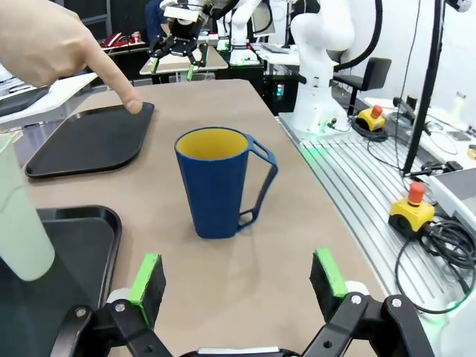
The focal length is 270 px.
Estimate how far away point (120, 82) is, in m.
0.233
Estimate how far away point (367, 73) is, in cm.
209.4
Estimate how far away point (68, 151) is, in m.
0.506
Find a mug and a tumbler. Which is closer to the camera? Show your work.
Mug: at (221, 184), depth ≈ 26.7 cm
Tumbler: at (20, 216), depth ≈ 21.6 cm
Compare the depths: 21.6 < 26.7
Answer: tumbler
